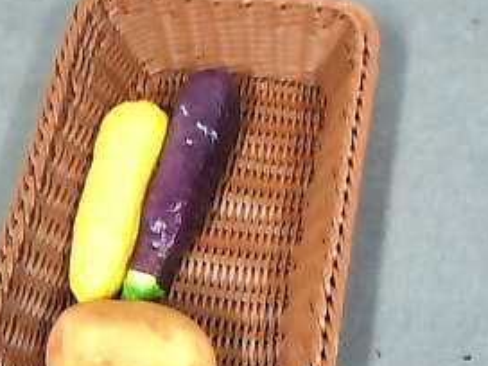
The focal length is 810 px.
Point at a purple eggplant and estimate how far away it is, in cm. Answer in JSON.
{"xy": [183, 180], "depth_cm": 48.1}
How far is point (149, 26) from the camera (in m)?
0.534
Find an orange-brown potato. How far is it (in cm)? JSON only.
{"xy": [130, 356], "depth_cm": 42.2}
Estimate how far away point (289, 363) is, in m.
0.462
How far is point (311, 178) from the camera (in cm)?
52.3
